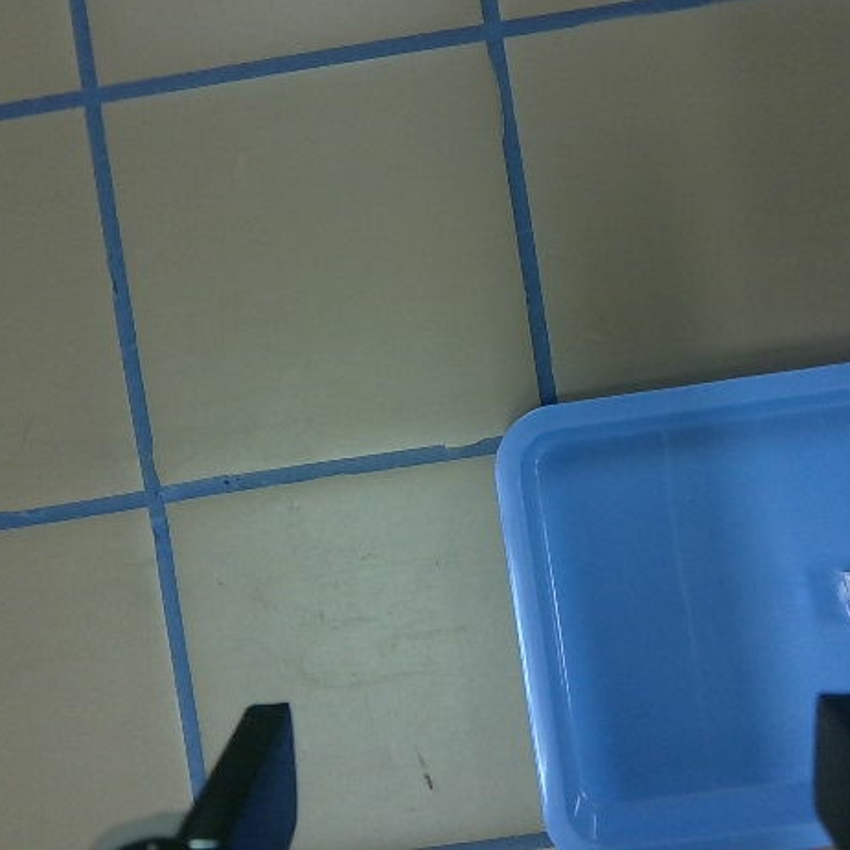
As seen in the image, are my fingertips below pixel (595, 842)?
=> No.
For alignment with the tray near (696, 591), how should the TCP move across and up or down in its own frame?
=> You'd move 4.3 in right and 3.4 in down.
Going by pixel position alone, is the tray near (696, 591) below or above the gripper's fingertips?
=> The tray near (696, 591) appears above the gripper's fingertips in the photo.
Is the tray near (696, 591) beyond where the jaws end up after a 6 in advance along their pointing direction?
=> yes
